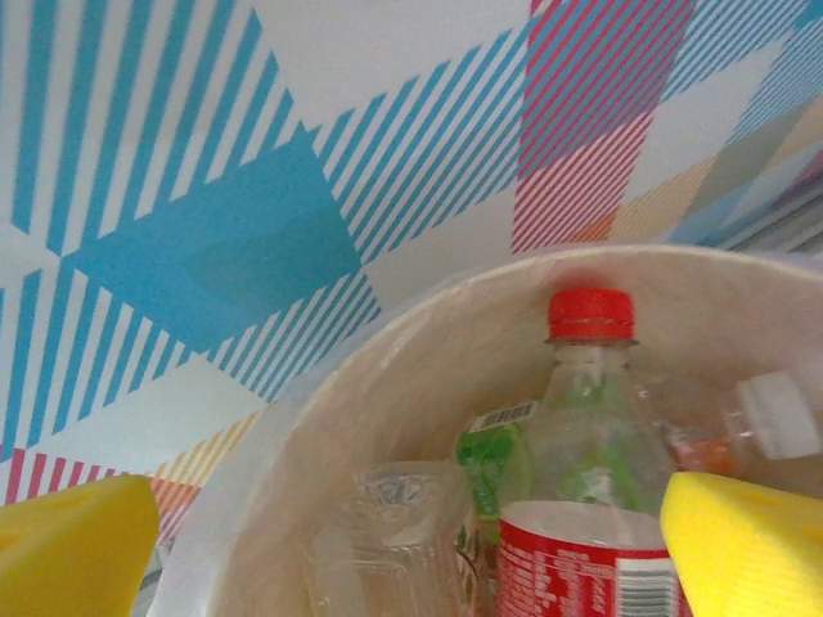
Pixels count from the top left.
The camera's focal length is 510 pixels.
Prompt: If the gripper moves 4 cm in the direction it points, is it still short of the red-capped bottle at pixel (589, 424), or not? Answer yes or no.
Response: yes

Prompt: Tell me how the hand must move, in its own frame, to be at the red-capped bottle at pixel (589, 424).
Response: right by 6.5 cm, down by 4.2 cm, forward by 7.4 cm

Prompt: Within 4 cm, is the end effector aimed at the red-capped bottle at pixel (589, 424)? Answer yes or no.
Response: no

